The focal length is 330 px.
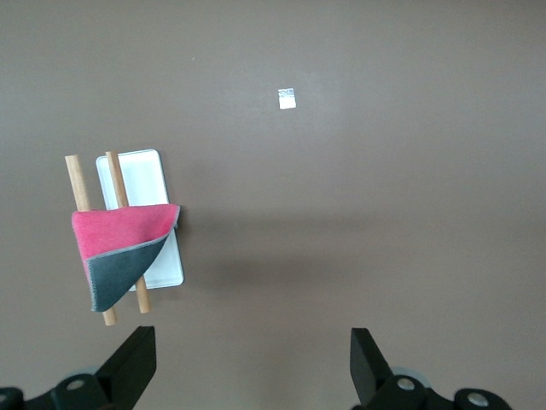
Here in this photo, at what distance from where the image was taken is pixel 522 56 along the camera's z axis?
20.51 inches

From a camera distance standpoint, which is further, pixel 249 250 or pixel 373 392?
pixel 249 250

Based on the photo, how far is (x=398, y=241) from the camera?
0.573m

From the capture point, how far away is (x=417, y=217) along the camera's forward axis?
56.6 centimetres

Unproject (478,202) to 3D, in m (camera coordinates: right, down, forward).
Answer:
(0.345, -0.011, 0.560)

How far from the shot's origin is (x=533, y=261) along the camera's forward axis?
0.574 meters

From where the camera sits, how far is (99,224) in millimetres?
443

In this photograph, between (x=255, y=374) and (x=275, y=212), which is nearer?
(x=275, y=212)

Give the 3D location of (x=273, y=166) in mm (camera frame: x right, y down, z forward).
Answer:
(-4, -70, 557)

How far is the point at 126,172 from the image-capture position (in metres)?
0.560

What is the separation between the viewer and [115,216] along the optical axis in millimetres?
453

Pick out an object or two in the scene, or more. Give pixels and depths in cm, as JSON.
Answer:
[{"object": "tray", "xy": [145, 175], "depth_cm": 56.0}, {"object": "cloth", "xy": [122, 254], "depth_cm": 45.5}]

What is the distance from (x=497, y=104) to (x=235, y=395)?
27.21 inches

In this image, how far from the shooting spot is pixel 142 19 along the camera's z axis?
1.717 ft

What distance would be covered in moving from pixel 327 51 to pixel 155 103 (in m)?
0.292

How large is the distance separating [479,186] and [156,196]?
54.9 centimetres

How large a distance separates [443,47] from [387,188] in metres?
0.238
